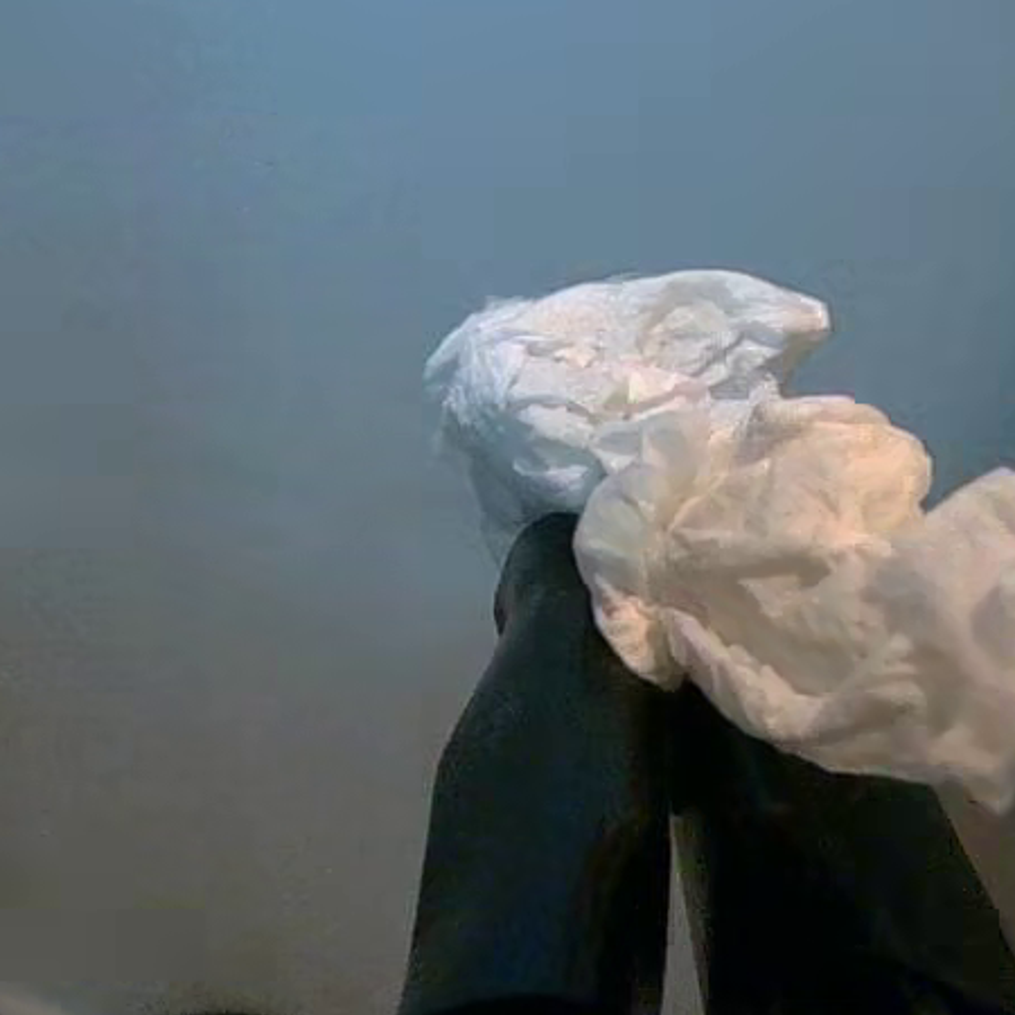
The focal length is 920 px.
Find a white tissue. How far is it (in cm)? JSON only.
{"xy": [763, 558], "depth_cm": 6.4}
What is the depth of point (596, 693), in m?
0.064
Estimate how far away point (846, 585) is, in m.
0.062
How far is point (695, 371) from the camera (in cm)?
9.6
